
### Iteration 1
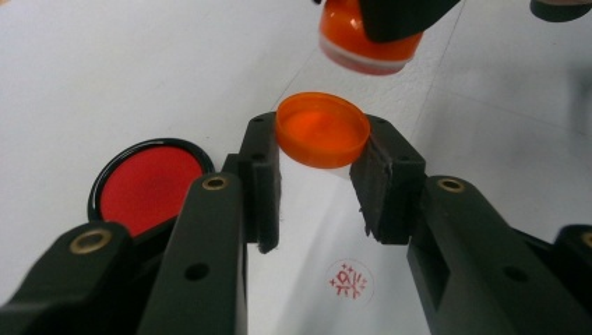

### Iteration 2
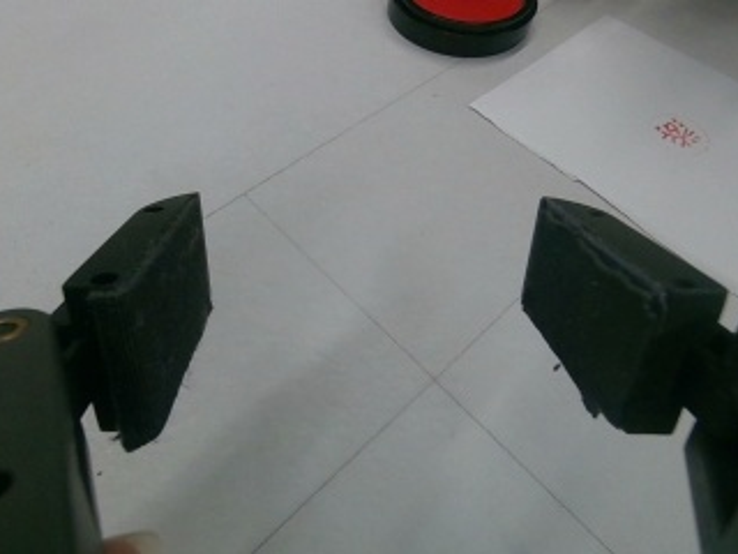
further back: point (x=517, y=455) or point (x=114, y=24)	Point (x=114, y=24).
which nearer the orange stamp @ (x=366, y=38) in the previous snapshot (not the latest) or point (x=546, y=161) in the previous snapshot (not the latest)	The orange stamp @ (x=366, y=38) in the previous snapshot (not the latest).
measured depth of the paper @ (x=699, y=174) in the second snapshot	20.1 cm.
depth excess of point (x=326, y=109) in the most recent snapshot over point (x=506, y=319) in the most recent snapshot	4.4 cm.
